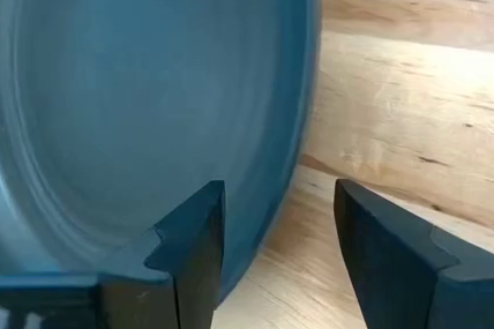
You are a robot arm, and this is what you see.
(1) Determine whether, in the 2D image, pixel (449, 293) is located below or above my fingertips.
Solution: Below
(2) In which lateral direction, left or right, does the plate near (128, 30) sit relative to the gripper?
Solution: left
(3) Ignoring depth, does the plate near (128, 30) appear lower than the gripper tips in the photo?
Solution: No
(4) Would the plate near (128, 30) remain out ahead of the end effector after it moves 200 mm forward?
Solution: No
